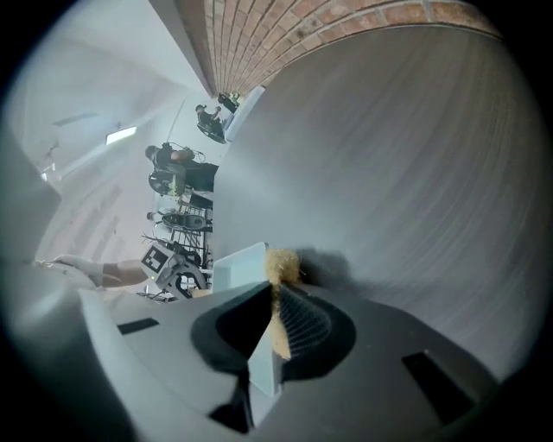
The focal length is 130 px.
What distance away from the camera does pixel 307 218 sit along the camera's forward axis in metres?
0.154

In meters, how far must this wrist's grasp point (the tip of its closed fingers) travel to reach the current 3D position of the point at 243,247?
0.164

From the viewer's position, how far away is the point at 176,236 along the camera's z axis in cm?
289.8

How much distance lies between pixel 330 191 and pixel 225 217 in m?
0.338

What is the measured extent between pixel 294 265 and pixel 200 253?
358.0 cm

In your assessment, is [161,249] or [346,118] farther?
[161,249]

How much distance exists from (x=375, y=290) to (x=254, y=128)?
0.551m

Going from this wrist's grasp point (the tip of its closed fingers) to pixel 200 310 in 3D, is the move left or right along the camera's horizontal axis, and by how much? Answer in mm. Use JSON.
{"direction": "left", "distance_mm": 32}

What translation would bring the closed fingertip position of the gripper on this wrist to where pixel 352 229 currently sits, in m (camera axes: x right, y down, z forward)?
(0.078, -0.043, 0.003)

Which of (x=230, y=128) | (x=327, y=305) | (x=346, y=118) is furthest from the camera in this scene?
(x=230, y=128)

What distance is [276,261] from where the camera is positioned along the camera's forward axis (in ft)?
0.374

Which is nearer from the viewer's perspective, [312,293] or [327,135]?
[312,293]

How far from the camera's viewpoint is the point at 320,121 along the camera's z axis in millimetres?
172

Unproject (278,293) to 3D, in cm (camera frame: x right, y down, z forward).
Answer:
(0.2, 6.5, 10.3)

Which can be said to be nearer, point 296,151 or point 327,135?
point 327,135

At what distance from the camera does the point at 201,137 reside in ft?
10.328

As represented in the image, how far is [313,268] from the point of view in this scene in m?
0.131

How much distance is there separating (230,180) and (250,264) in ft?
1.148

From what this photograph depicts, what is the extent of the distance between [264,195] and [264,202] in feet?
0.050

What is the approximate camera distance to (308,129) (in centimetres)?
19.2

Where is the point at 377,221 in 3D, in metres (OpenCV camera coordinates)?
(0.086, 0.003, 0.094)

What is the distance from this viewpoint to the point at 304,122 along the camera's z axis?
204mm

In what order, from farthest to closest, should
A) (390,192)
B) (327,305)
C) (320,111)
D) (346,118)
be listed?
(320,111), (346,118), (390,192), (327,305)

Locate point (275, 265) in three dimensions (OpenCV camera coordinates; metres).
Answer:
(-0.001, 0.042, 0.112)

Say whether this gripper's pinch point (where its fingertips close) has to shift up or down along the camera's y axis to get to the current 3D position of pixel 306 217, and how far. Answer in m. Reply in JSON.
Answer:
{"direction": "up", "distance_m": 0.053}

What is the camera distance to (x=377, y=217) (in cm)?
9.5

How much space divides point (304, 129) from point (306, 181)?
11.1 centimetres
